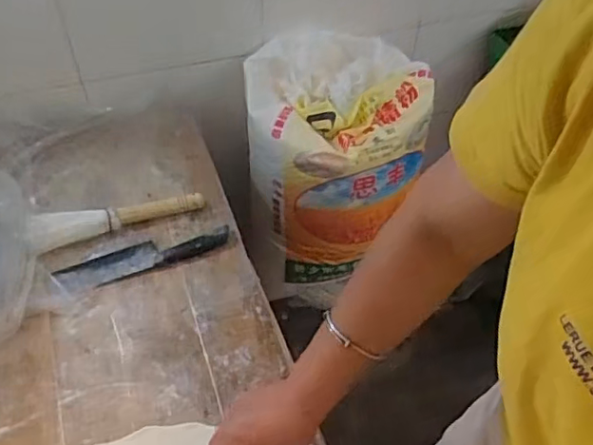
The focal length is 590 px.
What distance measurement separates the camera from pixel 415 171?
3.638 ft

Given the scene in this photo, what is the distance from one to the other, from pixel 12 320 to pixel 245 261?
0.31m

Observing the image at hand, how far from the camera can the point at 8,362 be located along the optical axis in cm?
73.2

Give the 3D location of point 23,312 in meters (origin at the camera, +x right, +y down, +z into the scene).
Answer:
(-0.354, 0.116, 0.763)

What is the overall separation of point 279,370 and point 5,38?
2.615 ft

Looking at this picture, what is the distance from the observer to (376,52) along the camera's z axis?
3.604ft

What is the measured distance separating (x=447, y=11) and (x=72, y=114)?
0.75 meters

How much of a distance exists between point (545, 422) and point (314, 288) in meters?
0.91

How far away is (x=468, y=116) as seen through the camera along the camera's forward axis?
0.41 metres

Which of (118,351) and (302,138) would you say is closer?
(118,351)

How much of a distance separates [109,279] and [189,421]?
24.3cm

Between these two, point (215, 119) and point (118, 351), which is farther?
point (215, 119)

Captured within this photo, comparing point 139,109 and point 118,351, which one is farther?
point 139,109

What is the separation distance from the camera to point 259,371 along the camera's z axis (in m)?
0.73

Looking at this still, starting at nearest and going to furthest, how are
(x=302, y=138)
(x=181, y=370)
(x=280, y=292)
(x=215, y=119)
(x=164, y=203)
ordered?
(x=181, y=370) < (x=164, y=203) < (x=302, y=138) < (x=215, y=119) < (x=280, y=292)

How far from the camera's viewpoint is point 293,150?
991 millimetres

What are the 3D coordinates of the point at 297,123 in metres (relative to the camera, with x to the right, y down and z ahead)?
(0.002, -0.170, 1.008)

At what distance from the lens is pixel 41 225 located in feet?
2.74

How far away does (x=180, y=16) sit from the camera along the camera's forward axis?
3.772 feet

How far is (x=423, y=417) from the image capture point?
144.9 cm

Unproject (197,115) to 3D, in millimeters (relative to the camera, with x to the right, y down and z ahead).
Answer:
(-182, -196, 1081)

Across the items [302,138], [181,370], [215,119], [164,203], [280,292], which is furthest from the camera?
[280,292]

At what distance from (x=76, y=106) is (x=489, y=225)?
0.80m
